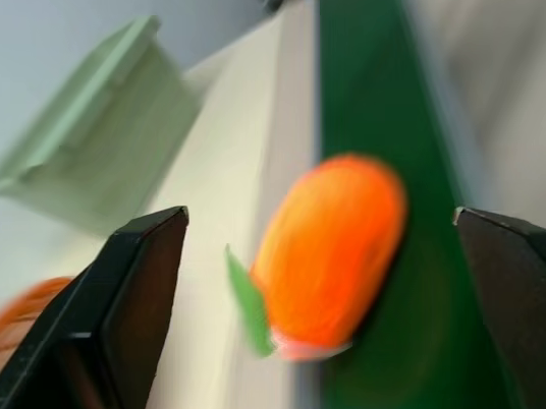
Tell me how far into the scene the toy at (330, 250) sits, measured from the camera.
(A) 2 cm (B) 17 cm (C) 8 cm (D) 4 cm
B
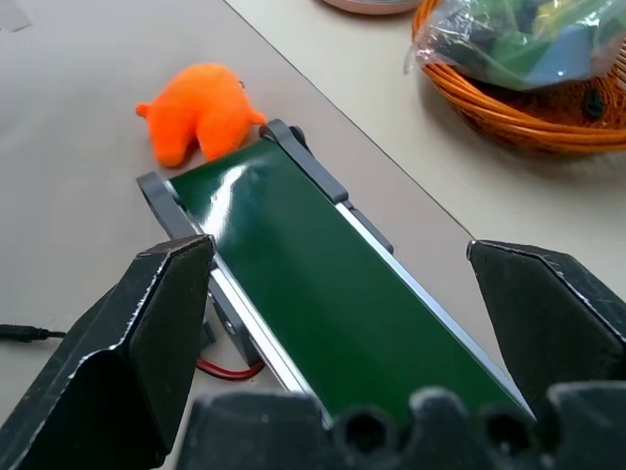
Tell me how far into the scene the dark green belt at (320, 292) sits, measured from the camera.
(A) 23 cm (B) 41 cm
A
